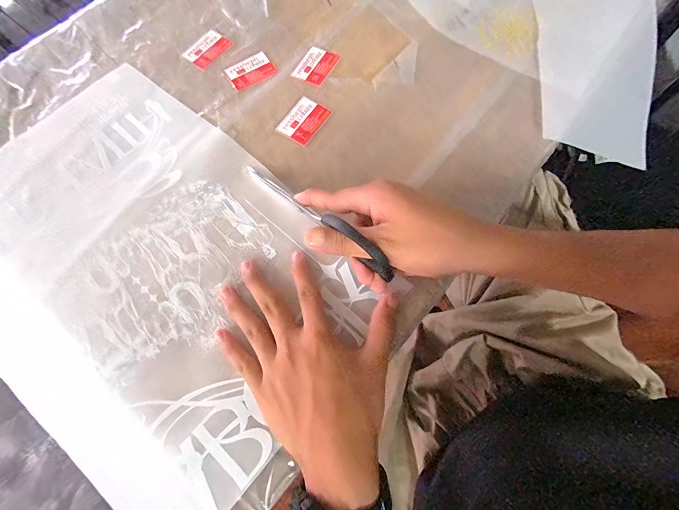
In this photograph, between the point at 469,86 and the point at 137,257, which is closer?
the point at 137,257

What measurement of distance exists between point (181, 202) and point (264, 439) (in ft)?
0.743

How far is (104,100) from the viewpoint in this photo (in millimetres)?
352

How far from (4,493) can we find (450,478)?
1.233 meters

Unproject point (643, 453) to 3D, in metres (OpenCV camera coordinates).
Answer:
(0.309, 0.201, 0.317)

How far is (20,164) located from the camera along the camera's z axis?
323 mm

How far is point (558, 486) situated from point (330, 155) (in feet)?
1.442

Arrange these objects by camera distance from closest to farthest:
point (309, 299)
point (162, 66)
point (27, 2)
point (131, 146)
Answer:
1. point (309, 299)
2. point (131, 146)
3. point (162, 66)
4. point (27, 2)

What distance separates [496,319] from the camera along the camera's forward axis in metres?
0.413

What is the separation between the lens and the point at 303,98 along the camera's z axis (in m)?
0.345

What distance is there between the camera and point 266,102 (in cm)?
34.7

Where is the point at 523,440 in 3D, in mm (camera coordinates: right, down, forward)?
(225, 227, 383)

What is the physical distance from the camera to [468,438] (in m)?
0.404

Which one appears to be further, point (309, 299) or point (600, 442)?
point (600, 442)

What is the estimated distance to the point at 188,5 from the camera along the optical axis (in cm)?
40.2

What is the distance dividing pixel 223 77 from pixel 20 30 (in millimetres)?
2043

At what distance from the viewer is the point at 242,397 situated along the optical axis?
0.839 feet

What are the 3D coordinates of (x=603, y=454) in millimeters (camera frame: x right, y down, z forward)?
(285, 216, 338)

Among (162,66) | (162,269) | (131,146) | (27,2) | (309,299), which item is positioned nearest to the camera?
(309,299)

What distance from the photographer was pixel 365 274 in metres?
0.252

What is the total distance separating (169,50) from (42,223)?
0.243m

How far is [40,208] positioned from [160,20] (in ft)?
0.900

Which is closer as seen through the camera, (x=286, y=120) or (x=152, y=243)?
(x=152, y=243)
